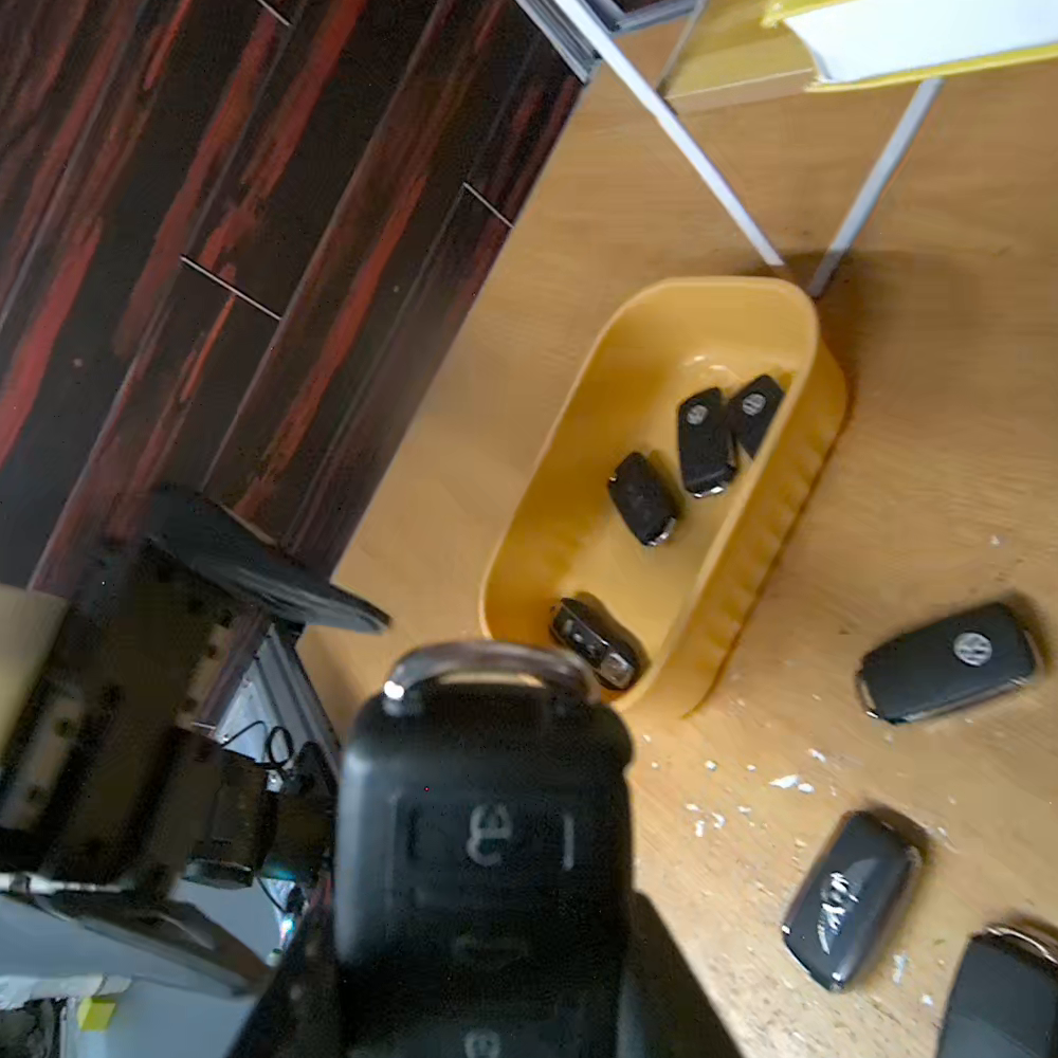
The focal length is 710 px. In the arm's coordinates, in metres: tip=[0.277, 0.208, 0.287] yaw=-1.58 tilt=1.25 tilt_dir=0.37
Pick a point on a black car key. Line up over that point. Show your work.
Black car key: at (1001, 1054)
Where the gripper would land: (1033, 1027)
Error right in the image ≈ -0.012 m
Error up in the image ≈ -0.006 m
Image right, in the arm's axes = (cos(yaw), sin(yaw)) = (cos(-1.58), sin(-1.58)) = (-0.009, -1.000)
Image up, in the arm's axes = (-sin(yaw), cos(yaw)) = (1.000, -0.009)
Move = error right × image right + error up × image up = -0.012 × (-0.009, -1.000) + (-0.006) × (1.000, -0.009) = (-0.006, 0.012) m
Target = tip + move = (0.277, 0.208) + (-0.006, 0.012) = (0.271, 0.220) m
Length of the move = √((-0.006)² + 0.012²) = 0.013 m
Lined up already (within 0.02 m)? 0.013 < 0.02, so yes
